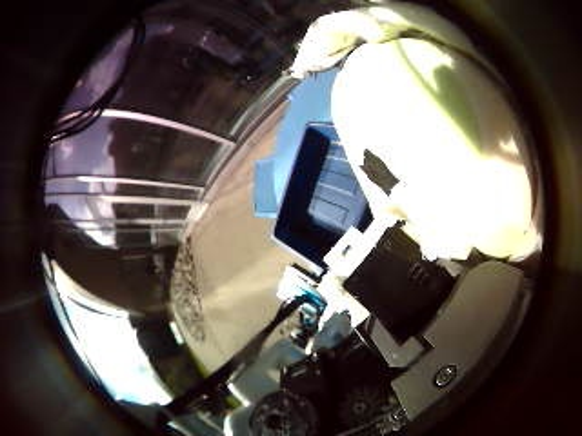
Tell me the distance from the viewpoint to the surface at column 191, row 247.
It's about 345.7 centimeters away.
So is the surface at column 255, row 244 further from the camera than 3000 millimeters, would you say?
No
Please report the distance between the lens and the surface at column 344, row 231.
It's roughly 40.7 centimeters from the lens.
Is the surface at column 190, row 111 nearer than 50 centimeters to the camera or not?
No
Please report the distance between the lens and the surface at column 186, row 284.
About 392.2 centimeters from the camera.
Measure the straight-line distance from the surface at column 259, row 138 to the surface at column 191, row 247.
I'd say 360.9 centimeters.
